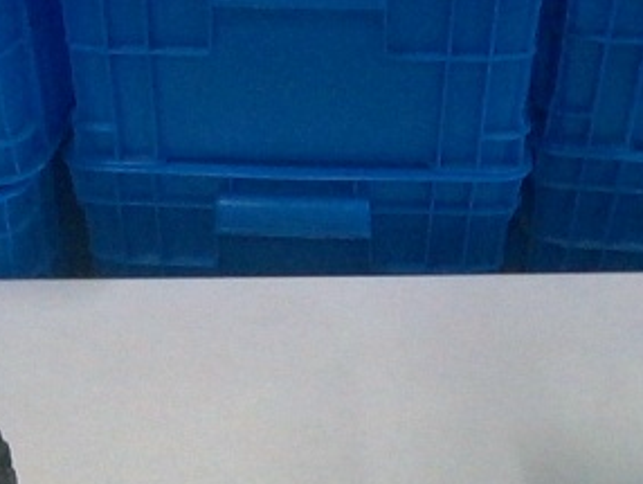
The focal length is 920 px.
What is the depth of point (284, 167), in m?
0.609
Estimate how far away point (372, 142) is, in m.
0.600
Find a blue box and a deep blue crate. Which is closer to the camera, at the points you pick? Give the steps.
Blue box: at (160, 219), depth: about 63.1 cm
Deep blue crate: at (349, 39), depth: about 56.0 cm
Comparison: 56.0 < 63.1
Answer: deep blue crate
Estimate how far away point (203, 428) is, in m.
0.473
